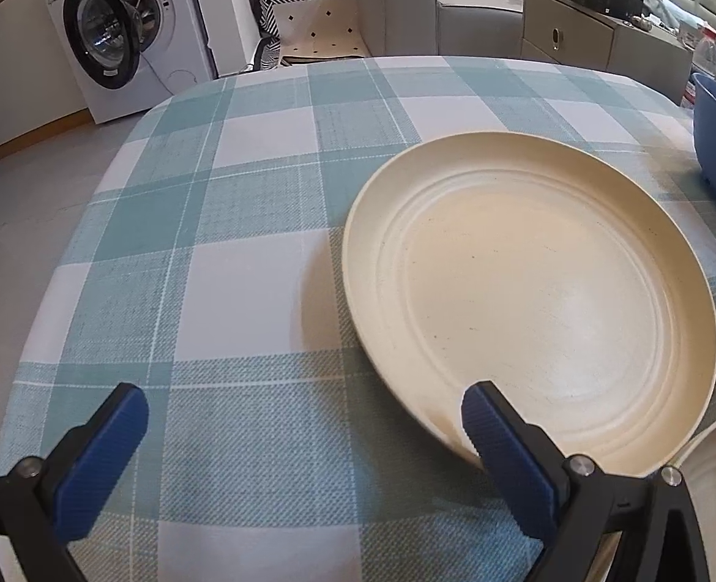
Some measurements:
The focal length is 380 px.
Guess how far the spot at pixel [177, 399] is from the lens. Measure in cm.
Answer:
14.3 centimetres
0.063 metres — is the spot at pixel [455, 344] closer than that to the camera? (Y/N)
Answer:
N
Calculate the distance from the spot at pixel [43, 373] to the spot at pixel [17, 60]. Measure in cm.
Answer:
197.6 centimetres
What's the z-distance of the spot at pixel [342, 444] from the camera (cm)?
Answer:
13.4 centimetres
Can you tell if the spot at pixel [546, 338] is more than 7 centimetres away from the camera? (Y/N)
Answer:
Y
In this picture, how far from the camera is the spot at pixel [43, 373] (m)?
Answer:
0.146 metres
